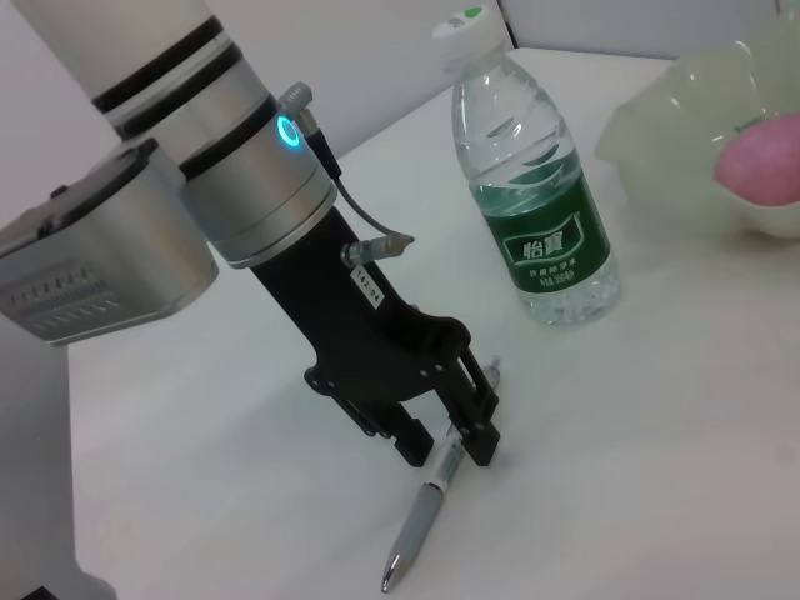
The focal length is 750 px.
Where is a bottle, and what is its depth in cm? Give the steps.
Location: (531, 188)
Edges: (470, 188), (575, 146)
Size in pixels = √((575 − 470)² + (188 − 146)²) = 113 px
Actual size ≈ 5.8 cm
Depth = focal length × actual size / size in pixels = 750 × 5.8 / 113 = 38.5 cm
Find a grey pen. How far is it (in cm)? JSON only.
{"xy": [424, 518], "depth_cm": 36.1}
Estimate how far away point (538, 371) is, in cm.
41.9
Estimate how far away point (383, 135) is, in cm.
85.8
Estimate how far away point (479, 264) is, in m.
0.538
